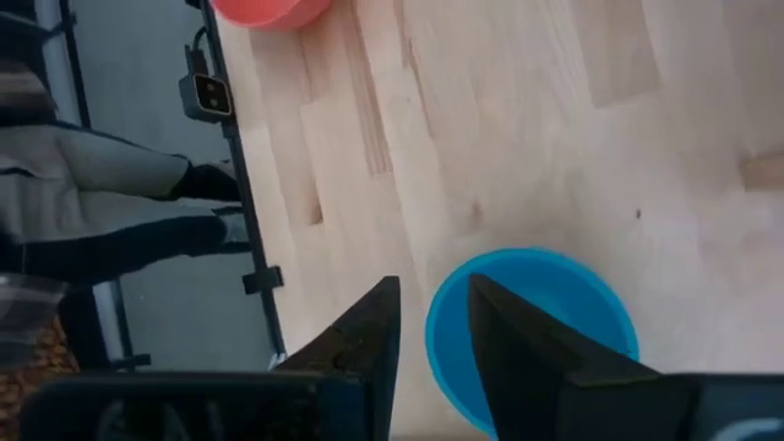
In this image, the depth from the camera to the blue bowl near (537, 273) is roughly 31.6 cm.
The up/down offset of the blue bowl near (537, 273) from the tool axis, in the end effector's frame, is 9.4 cm down.
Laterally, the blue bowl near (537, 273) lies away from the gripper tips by 10.5 cm right.
